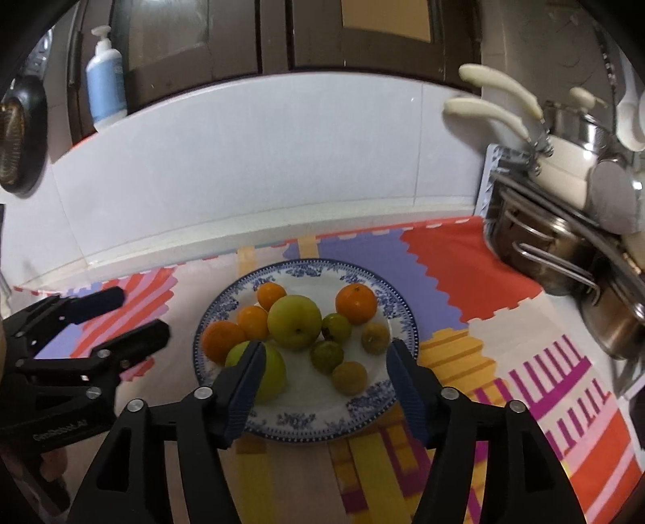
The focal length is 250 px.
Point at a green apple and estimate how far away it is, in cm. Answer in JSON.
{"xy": [294, 319], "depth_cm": 20.4}
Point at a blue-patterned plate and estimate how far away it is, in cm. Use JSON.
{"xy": [310, 412], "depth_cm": 17.1}
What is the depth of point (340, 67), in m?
0.270
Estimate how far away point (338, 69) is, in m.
0.272
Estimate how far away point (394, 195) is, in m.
0.356
